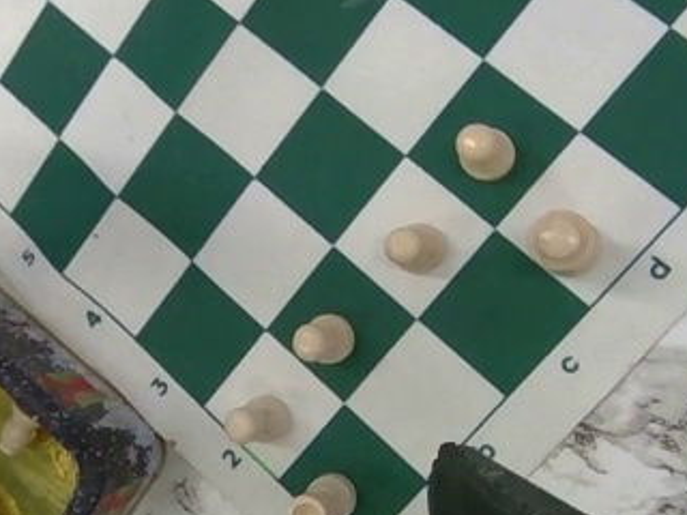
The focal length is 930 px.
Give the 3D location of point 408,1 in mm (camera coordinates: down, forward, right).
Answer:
(-81, 313, 19)

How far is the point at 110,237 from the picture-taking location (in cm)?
33.9

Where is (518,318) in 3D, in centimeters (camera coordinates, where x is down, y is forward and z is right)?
(2.0, 30.0, 5.3)

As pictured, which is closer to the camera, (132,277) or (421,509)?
(421,509)

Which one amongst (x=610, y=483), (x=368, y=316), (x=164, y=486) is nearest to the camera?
(x=610, y=483)

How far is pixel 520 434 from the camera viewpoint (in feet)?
0.98

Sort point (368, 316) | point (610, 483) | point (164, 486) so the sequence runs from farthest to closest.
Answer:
point (164, 486), point (368, 316), point (610, 483)

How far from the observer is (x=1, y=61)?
355 mm

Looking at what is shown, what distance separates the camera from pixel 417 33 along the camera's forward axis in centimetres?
31.1

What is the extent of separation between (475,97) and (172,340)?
0.13 meters

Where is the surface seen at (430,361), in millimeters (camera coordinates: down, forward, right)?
(34, 307, 27)

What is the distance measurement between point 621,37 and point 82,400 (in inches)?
7.95

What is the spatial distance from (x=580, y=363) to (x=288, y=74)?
13.3 cm

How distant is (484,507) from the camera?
0.12m

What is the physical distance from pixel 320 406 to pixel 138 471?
6.6 centimetres

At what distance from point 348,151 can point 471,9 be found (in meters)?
0.06

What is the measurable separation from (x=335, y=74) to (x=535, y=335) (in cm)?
10.6

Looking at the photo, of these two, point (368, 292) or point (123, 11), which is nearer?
point (368, 292)

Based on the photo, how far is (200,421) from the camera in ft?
1.07

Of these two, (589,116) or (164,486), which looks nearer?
(589,116)

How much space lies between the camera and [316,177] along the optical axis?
0.32 meters

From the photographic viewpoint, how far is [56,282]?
34.5 centimetres

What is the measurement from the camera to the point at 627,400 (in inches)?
11.50
